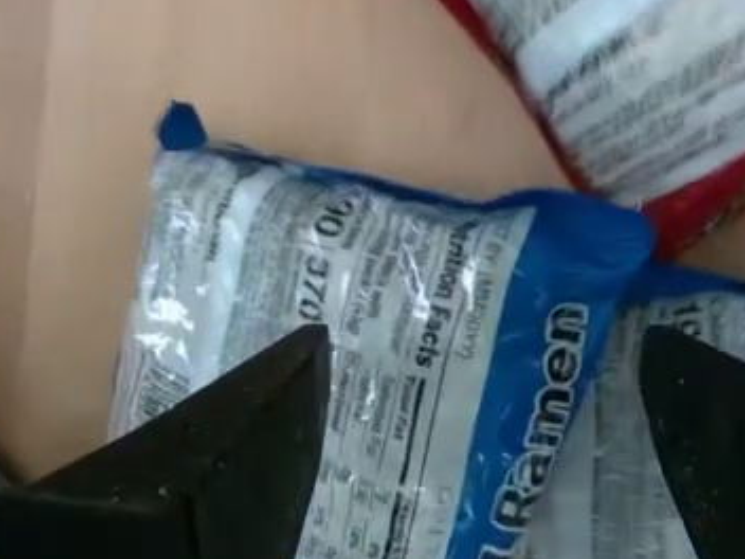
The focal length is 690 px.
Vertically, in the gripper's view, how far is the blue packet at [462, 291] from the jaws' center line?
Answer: Up 0.6 centimeters.
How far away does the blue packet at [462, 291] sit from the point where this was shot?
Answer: 11.7 centimeters.
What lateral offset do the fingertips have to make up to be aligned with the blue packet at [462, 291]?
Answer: Left 0.3 centimeters.
